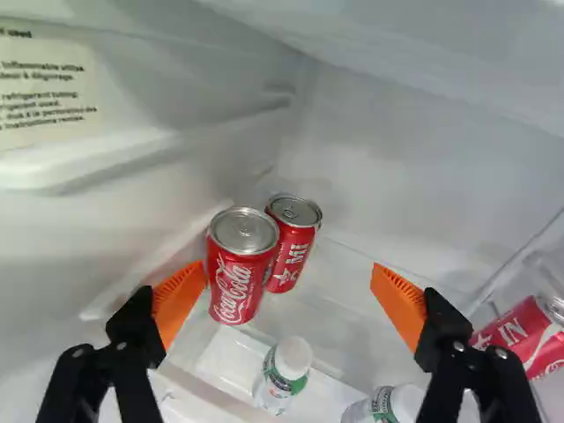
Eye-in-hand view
Q1. What depth does the camera see the red drink can near (241, 240) at? Give it in cm.
A1. 15.8 cm

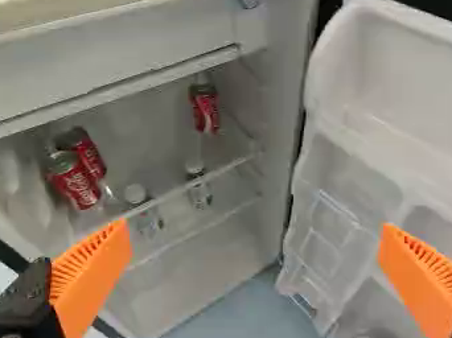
Q2. What depth does the camera see the drink can near (68, 173) at? Give it in cm.
A2. 50.5 cm

